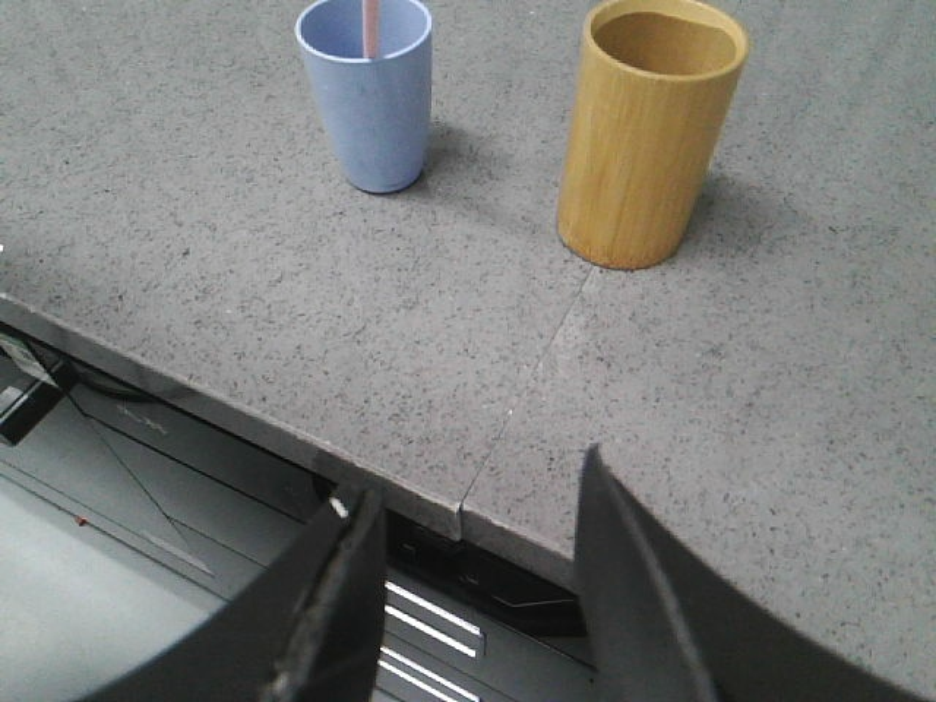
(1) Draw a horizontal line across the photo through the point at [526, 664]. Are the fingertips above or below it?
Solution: above
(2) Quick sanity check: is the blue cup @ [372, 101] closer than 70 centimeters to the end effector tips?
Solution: yes
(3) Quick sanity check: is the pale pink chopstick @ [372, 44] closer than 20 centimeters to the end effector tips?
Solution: no
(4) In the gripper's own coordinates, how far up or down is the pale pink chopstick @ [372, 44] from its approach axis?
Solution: 8.0 centimeters up
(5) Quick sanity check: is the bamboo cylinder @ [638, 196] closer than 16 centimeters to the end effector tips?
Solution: no
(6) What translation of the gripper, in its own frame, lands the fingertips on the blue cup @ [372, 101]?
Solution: 5.8 centimeters left; 5.0 centimeters up; 33.7 centimeters forward
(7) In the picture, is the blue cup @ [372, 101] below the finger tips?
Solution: no
